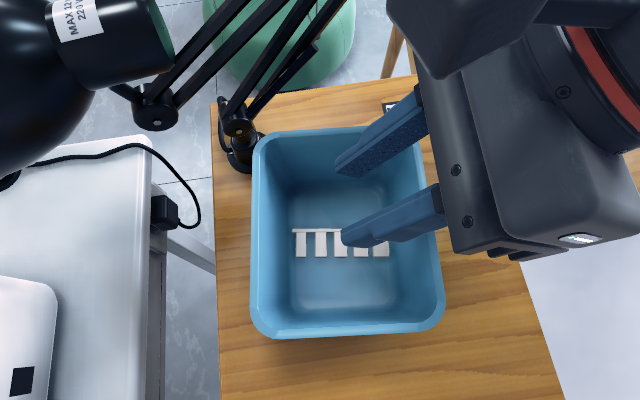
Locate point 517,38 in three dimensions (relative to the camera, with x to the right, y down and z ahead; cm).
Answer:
(4.3, -3.5, 7.9)

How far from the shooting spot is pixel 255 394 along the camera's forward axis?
29.6cm

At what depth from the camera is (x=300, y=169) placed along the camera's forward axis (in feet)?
1.082

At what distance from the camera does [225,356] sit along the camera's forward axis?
0.307 metres

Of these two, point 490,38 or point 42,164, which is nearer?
point 490,38

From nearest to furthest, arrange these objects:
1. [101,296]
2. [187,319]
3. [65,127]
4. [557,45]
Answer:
[557,45], [65,127], [101,296], [187,319]

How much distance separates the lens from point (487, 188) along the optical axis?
12.6cm

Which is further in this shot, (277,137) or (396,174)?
(396,174)

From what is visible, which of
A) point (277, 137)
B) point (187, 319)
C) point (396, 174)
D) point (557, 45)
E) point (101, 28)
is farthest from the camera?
point (187, 319)

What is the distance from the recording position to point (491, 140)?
12.7 cm

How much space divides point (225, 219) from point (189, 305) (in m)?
0.816

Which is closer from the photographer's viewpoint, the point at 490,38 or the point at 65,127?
the point at 490,38

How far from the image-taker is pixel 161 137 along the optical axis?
4.145 ft

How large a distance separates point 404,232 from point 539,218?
7.9 centimetres

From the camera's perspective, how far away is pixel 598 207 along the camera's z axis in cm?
10.2

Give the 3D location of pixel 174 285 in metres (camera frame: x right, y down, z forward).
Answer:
(-0.431, 0.254, 1.080)

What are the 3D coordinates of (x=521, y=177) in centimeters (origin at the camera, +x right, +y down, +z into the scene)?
(6.4, -0.7, 11.6)

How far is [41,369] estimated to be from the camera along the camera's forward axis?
12.16 inches

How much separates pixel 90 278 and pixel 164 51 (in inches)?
10.16

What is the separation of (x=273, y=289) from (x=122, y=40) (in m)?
0.190

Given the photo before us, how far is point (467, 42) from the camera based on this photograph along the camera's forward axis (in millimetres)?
69

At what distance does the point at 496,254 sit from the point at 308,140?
0.185m

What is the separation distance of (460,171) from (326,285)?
209 millimetres
